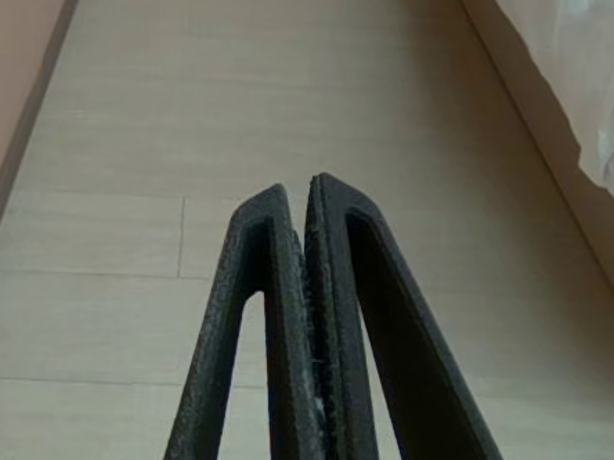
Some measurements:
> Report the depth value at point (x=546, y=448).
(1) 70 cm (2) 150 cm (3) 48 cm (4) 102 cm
4
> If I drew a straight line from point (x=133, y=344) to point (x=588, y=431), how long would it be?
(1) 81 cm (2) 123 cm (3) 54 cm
3
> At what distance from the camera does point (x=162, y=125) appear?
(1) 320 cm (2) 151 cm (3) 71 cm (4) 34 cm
2
